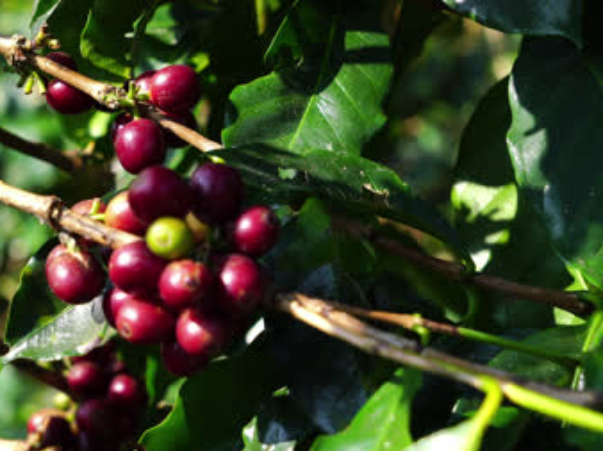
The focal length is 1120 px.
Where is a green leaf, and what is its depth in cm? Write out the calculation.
Location: (338, 186)
Opposite edges: (211, 152), (462, 243)
Size in the image = √((462 − 211)² + (243 − 152)²) = 267 px
Physical size ≈ 6.8 cm
Depth = focal length × physical size ÷ size in the image = 1120 × 6.8 ÷ 267 = 28.5 cm
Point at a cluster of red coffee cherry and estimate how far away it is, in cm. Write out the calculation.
Location: (179, 239)
Opposite edges: (147, 72), (186, 375)
Size in the image = √((186 − 147)² + (375 − 72)²) = 305 px
Physical size ≈ 6.9 cm
Depth = focal length × physical size ÷ size in the image = 1120 × 6.9 ÷ 305 = 25.3 cm
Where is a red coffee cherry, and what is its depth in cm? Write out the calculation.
Location: (159, 195)
Opposite edges: (129, 193), (191, 195)
Size in the image = √((191 − 129)² + (195 − 193)²) = 62 px
Physical size ≈ 1.4 cm
Depth = focal length × physical size ÷ size in the image = 1120 × 1.4 ÷ 62 = 25.3 cm
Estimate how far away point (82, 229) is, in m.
0.261
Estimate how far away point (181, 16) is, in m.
0.377
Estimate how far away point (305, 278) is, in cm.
28.3
